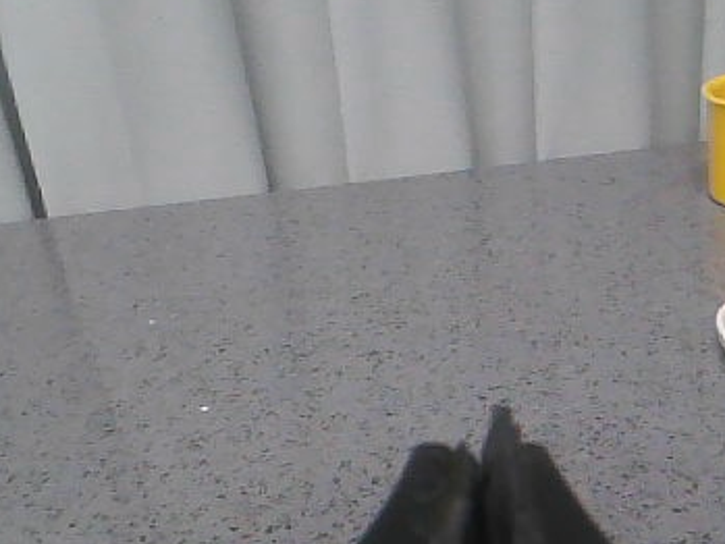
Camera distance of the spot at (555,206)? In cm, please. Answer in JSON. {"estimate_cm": 64.8}
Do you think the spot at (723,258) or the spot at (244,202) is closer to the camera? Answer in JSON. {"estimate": "spot at (723,258)"}
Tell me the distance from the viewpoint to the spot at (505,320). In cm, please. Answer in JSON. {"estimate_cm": 51.5}
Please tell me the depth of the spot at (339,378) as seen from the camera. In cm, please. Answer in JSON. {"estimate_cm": 48.4}
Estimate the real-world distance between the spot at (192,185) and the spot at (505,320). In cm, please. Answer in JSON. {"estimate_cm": 29.9}
